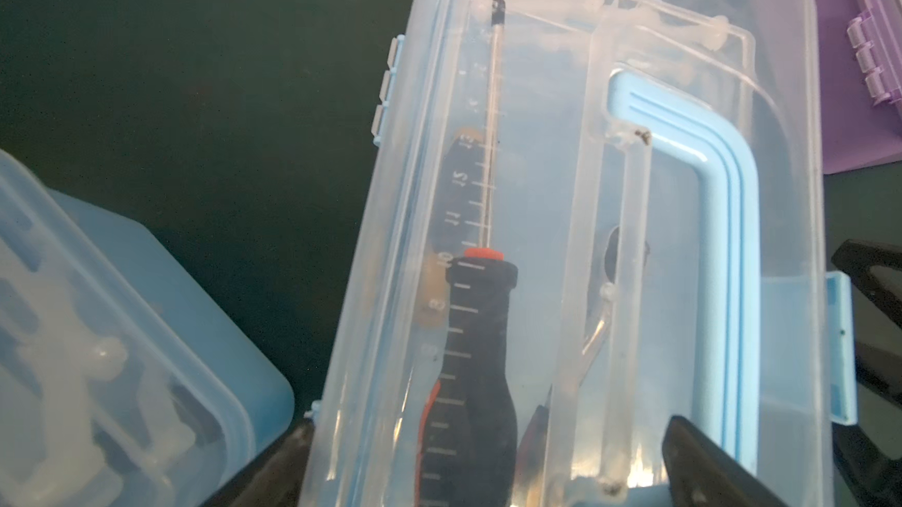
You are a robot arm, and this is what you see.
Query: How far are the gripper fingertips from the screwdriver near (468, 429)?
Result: My estimate: 0.8 centimeters.
